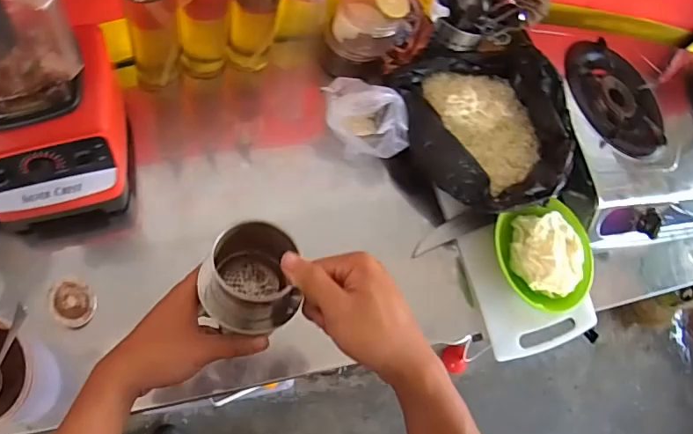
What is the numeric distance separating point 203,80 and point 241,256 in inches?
16.15

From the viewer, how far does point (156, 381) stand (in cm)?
40.7

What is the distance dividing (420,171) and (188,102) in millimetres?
376

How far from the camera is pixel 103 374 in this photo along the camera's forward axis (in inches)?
15.69

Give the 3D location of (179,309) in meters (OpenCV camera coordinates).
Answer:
(-0.143, 0.078, 0.442)

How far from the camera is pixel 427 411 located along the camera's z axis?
0.393m

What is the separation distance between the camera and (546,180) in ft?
2.357

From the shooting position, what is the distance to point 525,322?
0.757 metres

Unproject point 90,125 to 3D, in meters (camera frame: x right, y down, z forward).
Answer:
(-0.270, -0.110, 0.539)

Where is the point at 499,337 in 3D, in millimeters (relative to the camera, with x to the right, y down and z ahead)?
(222, 159, 735)

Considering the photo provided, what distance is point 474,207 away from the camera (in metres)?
0.745

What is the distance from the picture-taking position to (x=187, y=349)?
0.426 m

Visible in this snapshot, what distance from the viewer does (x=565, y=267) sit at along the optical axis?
71.4 cm

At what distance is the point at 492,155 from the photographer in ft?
2.548
